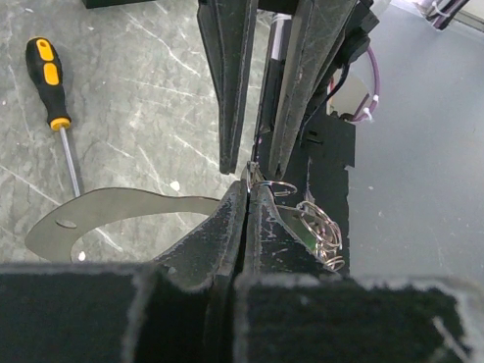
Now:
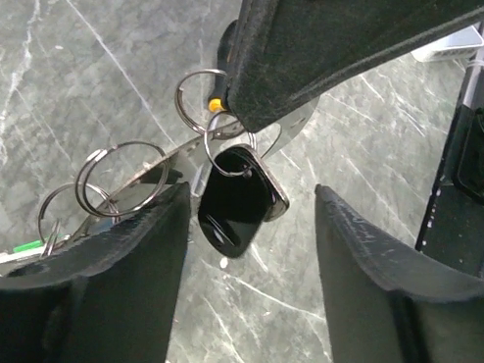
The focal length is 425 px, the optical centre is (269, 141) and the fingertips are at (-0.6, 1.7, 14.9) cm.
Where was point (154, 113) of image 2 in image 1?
out of view
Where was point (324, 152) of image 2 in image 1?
[153, 136]
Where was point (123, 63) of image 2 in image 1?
out of view
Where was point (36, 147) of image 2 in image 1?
out of view
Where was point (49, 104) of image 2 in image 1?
out of view
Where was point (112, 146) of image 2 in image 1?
out of view
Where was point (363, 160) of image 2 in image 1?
[190, 132]
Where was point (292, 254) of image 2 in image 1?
[141, 230]
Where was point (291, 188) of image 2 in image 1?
[129, 176]
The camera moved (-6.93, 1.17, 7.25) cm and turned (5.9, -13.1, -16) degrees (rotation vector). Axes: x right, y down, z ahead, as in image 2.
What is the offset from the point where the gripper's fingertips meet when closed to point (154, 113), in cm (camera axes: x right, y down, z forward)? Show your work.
Match in image 1: out of view, so can't triangulate
Estimated depth ~ 35.1 cm
Right of the camera = (x - centre x) * depth / focal length = (154 - 269) * 35.1 / 425 = -9.5 cm
Down from the camera = (y - centre y) * depth / focal length = (113 - 141) * 35.1 / 425 = -2.3 cm
Offset = (right, down, depth) - fingertips = (-9.5, -2.3, 35.1) - (-0.6, 1.7, 14.9) = (-8.9, -4.0, 20.2) cm
Between the fingers? no
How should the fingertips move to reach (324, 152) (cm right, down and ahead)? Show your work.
Match in image 1: (153, 136)
Lens distortion: small
Corrected for the turn = (153, 136) rotated by (-5.9, 13.1, 16) degrees = (251, 161)
Disparity in x = 251 - 324 = -73 px
Pixels from centre = 251 - 269 = -18 px
Depth = (focal length * move right - pixels from centre * move ahead) / disparity = (425 * (-6.93) - (-18) * 7.25) / (-73) = (-2945.25 - (-130.5)) / (-73) = -2814.75 / (-73) = 38.6 cm
Right of the camera = (x - centre x) * depth / focal length = (324 - 269) * 38.6 / 425 = 5.0 cm
Down from the camera = (y - centre y) * depth / focal length = (152 - 141) * 38.6 / 425 = 1.0 cm
Offset = (right, down, depth) - fingertips = (5.0, 1.0, 38.6) - (-0.6, 1.7, 14.9) = (5.6, -0.7, 23.7) cm
Between the fingers? no
